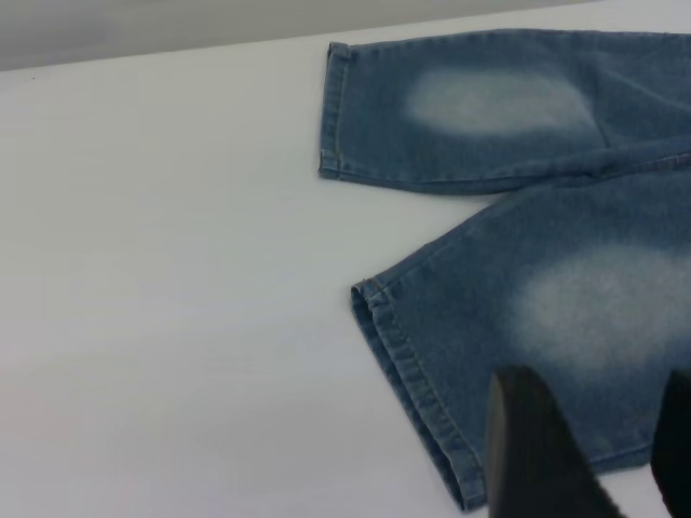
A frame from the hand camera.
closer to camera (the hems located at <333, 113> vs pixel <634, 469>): Pixel <634, 469>.
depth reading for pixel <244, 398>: 46.2 cm.
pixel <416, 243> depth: 54.2 cm.
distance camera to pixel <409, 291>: 50.4 cm.
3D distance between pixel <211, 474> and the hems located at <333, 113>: 34.9 cm.
